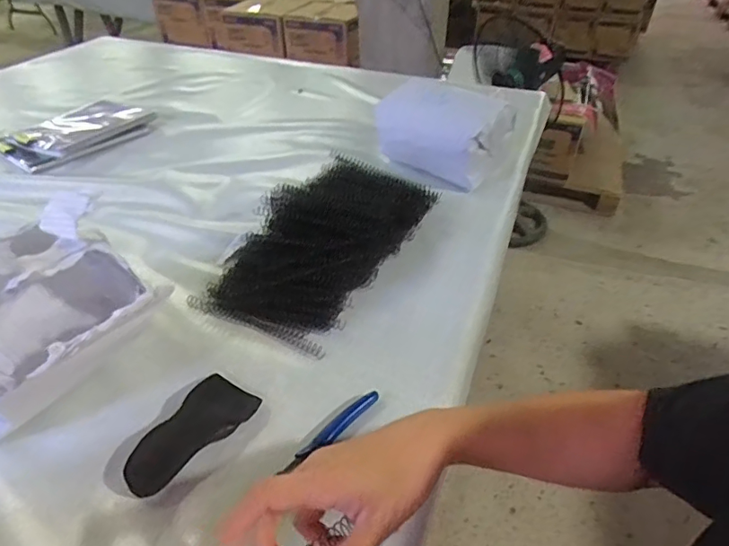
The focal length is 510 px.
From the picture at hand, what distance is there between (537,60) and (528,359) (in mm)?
925

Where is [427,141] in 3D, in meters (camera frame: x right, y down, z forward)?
(0.093, -0.194, 0.751)

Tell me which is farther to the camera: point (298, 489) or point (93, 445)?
point (93, 445)

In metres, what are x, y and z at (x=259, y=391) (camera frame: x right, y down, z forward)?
(-0.098, 0.111, 0.478)

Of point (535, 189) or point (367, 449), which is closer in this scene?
point (367, 449)

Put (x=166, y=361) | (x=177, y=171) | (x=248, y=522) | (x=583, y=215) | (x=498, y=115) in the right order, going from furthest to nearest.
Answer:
(x=583, y=215), (x=177, y=171), (x=498, y=115), (x=166, y=361), (x=248, y=522)

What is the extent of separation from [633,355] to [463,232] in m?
1.151

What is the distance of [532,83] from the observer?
69.48 inches

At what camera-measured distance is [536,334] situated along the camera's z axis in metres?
1.622

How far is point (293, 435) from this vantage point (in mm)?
441

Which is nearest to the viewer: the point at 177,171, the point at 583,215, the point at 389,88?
the point at 177,171

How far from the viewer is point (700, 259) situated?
1.971 meters

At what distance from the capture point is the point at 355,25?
1777 mm

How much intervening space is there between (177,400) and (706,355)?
165.7 centimetres

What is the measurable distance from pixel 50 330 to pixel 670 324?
1.754 meters

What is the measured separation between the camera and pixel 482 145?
72.4 centimetres

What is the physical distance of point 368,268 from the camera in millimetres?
569

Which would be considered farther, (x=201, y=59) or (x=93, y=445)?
(x=201, y=59)

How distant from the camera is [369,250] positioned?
57.4 cm

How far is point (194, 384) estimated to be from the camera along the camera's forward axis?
1.578ft

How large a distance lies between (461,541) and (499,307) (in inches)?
29.57

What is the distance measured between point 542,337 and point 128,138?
1.290 meters

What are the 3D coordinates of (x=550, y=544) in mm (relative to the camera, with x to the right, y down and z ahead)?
(416, 607, 1139)
